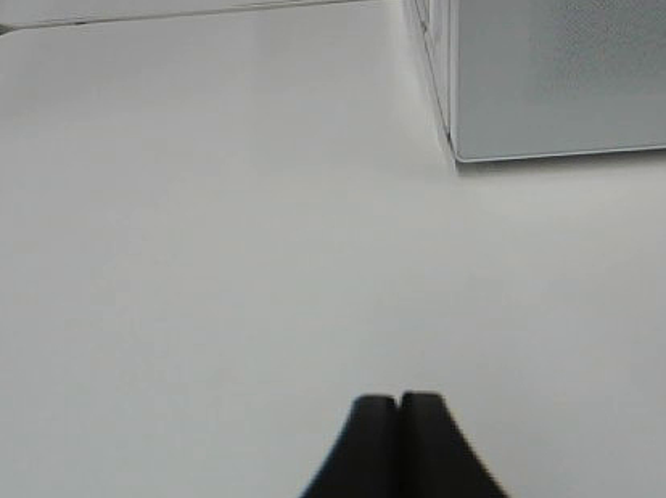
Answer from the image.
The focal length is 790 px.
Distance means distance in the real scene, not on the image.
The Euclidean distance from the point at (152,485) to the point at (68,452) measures 4.7 cm.
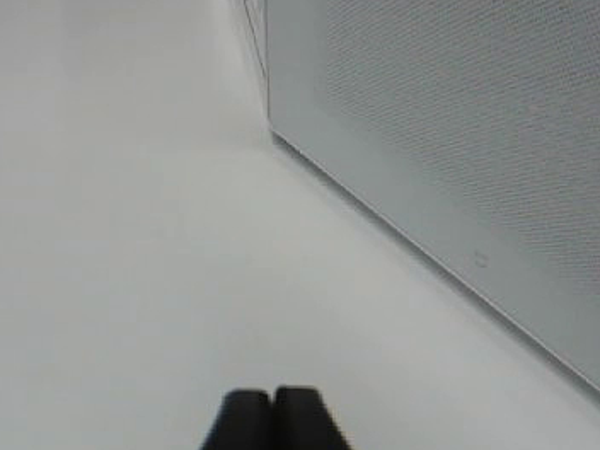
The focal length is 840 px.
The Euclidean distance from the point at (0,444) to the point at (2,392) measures 2.8 cm.
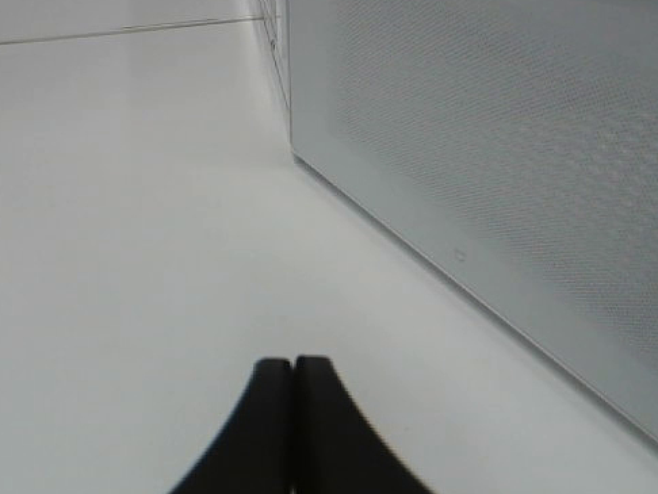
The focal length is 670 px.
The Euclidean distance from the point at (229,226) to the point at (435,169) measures 16.1 cm.
